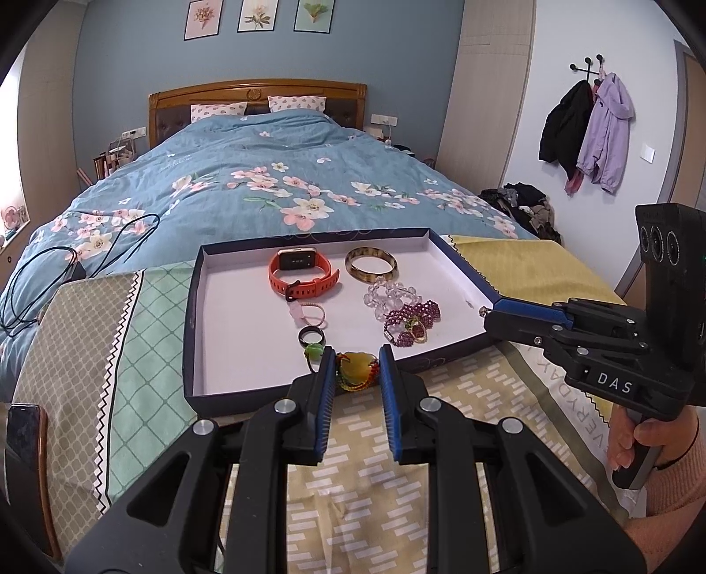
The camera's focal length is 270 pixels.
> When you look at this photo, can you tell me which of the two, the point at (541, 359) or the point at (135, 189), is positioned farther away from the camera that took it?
the point at (135, 189)
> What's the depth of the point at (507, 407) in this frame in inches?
about 7.5 inches
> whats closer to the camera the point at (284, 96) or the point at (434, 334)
the point at (434, 334)
